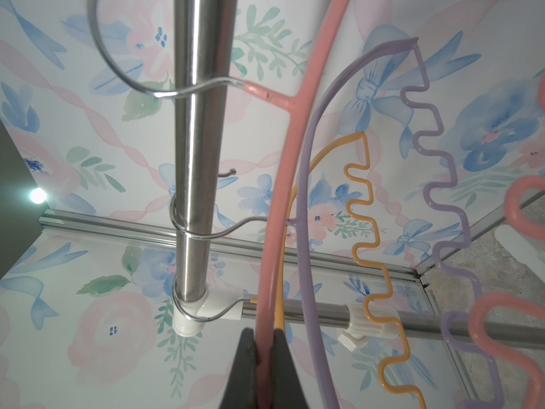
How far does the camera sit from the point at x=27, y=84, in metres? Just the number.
0.343

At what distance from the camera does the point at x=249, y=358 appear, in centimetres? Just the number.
7.4

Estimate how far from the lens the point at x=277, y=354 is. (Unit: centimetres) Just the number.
7.5

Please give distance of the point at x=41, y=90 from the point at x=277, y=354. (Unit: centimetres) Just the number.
49.4

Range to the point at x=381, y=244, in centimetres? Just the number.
59.6

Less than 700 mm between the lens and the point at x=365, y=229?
yes

